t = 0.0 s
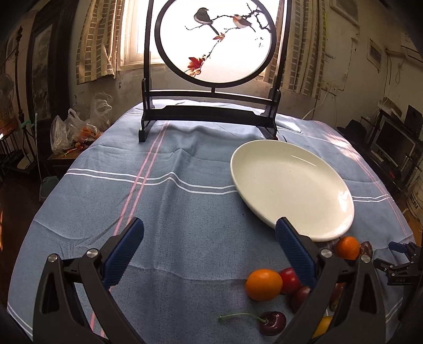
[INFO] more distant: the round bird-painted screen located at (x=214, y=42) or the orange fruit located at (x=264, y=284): the round bird-painted screen
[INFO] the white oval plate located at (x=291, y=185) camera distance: 27.8cm
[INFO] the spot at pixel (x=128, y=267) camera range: 14.5cm
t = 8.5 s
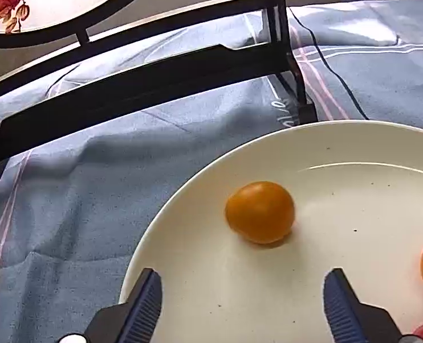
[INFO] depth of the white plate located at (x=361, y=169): 22.5cm
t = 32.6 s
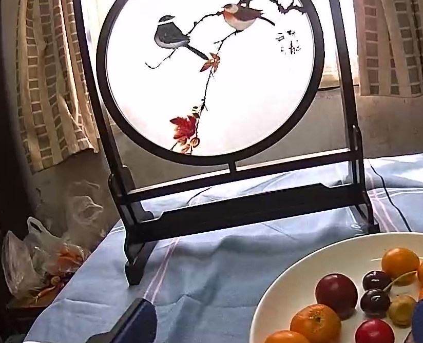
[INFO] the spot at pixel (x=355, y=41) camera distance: 88.4cm
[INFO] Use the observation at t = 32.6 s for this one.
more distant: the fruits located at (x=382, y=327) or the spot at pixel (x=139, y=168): the spot at pixel (x=139, y=168)
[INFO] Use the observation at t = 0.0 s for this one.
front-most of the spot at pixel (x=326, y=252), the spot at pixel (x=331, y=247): the spot at pixel (x=326, y=252)
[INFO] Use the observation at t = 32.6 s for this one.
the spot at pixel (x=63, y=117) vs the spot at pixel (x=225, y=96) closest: the spot at pixel (x=225, y=96)
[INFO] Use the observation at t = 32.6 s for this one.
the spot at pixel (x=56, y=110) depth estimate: 104.3cm
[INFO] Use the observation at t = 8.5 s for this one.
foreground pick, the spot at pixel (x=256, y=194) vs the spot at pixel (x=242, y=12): the spot at pixel (x=256, y=194)
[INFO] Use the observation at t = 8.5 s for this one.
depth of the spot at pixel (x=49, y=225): 25.9cm
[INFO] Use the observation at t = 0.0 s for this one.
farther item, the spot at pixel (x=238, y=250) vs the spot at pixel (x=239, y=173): the spot at pixel (x=239, y=173)
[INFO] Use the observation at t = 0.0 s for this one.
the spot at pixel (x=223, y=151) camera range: 35.7cm
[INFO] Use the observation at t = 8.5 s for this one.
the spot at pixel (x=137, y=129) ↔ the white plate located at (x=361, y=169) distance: 21.6cm
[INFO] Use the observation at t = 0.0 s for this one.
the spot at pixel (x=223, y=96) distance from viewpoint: 38.0cm
